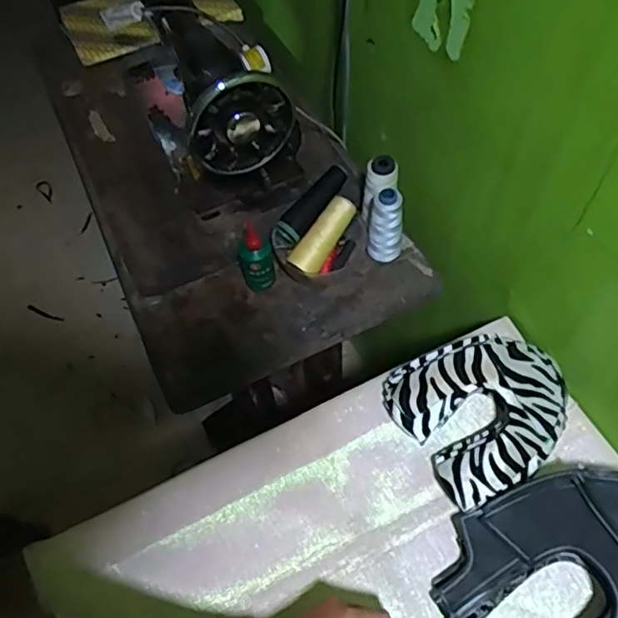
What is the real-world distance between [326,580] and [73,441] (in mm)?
1584

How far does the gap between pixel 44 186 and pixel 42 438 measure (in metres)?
0.877

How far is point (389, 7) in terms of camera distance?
2.355ft

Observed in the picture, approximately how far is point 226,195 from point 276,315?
0.686 feet

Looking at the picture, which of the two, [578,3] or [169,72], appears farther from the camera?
[169,72]

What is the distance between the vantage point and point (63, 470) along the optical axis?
6.514 ft

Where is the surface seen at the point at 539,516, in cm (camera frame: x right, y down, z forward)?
(21.9, 19.7, 54.8)

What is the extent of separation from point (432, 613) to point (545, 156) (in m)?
0.467

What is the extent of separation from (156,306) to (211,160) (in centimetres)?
21.6

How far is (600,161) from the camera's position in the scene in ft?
1.635

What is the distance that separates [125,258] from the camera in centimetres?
83.8

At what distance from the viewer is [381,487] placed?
63.2cm

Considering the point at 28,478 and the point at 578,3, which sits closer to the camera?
the point at 578,3

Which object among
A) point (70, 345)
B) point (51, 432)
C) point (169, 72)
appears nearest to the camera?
point (169, 72)

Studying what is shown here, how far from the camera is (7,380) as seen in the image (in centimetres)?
179.4

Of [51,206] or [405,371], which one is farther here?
[51,206]

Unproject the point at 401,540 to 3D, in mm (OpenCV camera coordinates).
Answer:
(98, 244, 607)

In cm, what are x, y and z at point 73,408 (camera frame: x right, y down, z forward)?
(-76.8, 32.5, 188.4)

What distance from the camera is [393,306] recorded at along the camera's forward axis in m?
0.787

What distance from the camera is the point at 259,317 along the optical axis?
776mm

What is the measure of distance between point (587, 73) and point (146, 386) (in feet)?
5.208

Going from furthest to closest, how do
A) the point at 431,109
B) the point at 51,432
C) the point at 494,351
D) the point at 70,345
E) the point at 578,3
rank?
the point at 51,432, the point at 70,345, the point at 431,109, the point at 494,351, the point at 578,3

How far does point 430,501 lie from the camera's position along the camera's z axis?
0.625m
